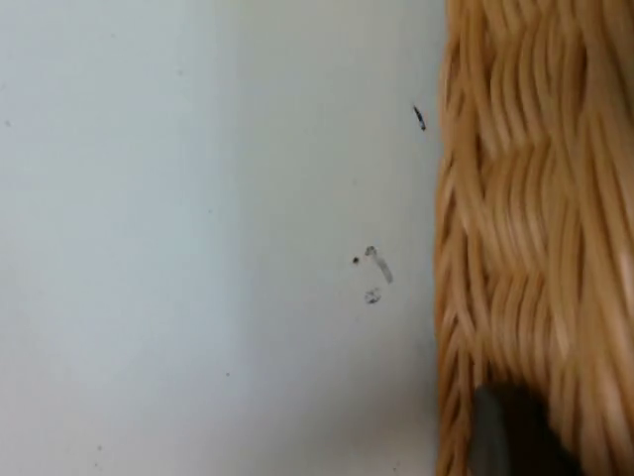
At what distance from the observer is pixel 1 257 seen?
0.381 ft

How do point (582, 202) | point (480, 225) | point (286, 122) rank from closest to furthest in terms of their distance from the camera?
1. point (582, 202)
2. point (480, 225)
3. point (286, 122)

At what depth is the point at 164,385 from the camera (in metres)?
0.13

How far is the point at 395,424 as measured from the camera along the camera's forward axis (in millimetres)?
147

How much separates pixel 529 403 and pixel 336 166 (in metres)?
0.07

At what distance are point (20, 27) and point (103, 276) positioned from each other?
5.2cm

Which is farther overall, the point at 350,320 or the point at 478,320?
the point at 350,320

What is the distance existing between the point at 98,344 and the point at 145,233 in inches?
0.97

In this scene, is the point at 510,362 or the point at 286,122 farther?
the point at 286,122

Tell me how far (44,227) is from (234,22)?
6.4cm

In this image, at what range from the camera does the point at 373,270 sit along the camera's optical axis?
146 mm

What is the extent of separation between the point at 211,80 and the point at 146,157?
0.02 meters

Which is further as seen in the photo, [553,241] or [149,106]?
[149,106]

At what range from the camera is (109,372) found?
124 millimetres

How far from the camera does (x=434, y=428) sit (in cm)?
14.7

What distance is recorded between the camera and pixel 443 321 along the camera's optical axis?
0.13 m

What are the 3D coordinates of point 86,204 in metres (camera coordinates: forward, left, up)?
(0.124, 0.048, 0.009)

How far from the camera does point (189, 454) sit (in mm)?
131

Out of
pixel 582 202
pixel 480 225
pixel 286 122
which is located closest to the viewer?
pixel 582 202

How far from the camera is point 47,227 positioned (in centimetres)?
12.0

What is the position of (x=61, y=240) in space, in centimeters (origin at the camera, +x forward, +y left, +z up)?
(12.2, 5.1, 0.2)

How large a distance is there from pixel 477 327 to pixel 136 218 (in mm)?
74

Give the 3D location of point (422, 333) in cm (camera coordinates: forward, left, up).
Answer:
(14.7, -2.5, -2.0)
